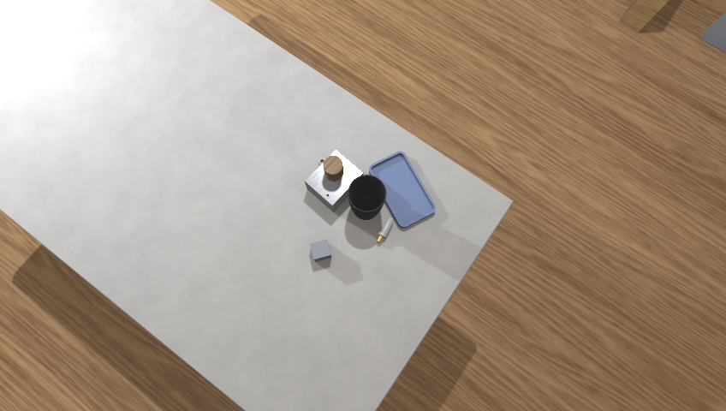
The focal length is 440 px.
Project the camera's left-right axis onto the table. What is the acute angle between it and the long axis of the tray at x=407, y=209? Roughly 62°.
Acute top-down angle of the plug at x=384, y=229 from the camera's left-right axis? Roughly 62°.
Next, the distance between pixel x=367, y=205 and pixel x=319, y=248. Roughly 5.2 inches.
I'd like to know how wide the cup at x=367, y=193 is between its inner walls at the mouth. Roughly 2.5 inches.
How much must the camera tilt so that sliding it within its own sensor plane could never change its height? Roughly 15°.
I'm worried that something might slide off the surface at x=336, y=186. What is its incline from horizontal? Roughly 1°.
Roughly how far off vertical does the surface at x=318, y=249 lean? Roughly 90°.
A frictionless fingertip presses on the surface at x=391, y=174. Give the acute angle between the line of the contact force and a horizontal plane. Roughly 90°.
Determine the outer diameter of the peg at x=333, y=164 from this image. Roughly 1.4 inches.
